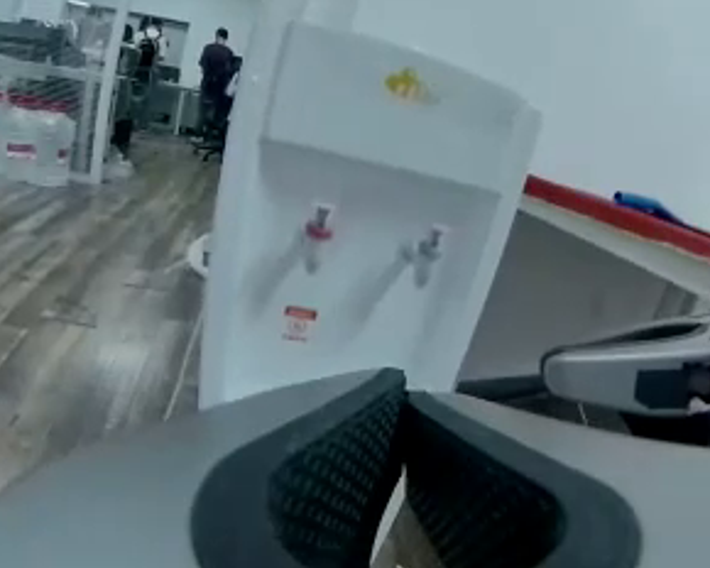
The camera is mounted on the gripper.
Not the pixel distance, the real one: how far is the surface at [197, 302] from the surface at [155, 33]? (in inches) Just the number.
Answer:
161.5
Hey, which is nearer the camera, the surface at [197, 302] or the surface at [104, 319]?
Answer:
surface at [104, 319]
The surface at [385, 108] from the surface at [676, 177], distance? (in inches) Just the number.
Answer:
54.4
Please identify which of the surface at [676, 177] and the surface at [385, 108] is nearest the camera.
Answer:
surface at [385, 108]
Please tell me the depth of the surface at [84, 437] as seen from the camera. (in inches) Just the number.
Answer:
29.5
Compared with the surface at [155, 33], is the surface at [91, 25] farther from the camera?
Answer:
no
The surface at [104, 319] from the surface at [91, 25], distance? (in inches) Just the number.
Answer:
83.3
